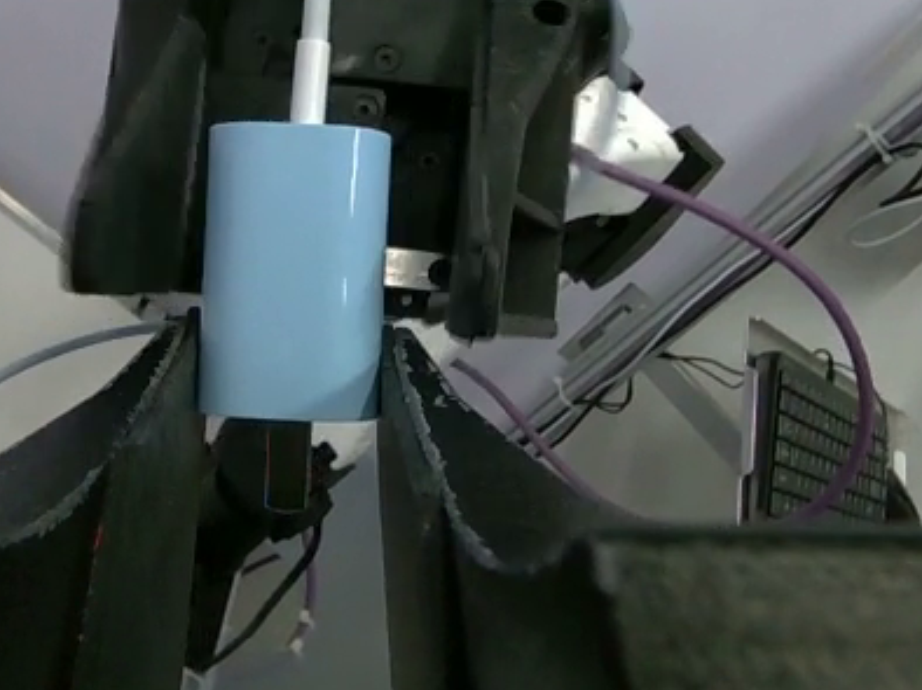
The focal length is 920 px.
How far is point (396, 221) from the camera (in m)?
0.21
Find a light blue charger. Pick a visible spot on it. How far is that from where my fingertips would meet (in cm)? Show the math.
Where the fingertips would meet: at (297, 341), depth ≈ 14.9 cm
Light blue charger: at (298, 192), depth ≈ 13.2 cm
Forward = object depth − fingertip depth = 13.2 − 14.9 = -1.7 cm
Right of the fingertips ≈ 0.1 cm
Down from the fingertips ≈ -2.3 cm
Distance = √(forward² + right² + down²) = √((-1.7)² + 0.1² + (-2.3)²) = 2.9 cm
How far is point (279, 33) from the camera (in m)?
0.22
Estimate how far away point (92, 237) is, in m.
0.13
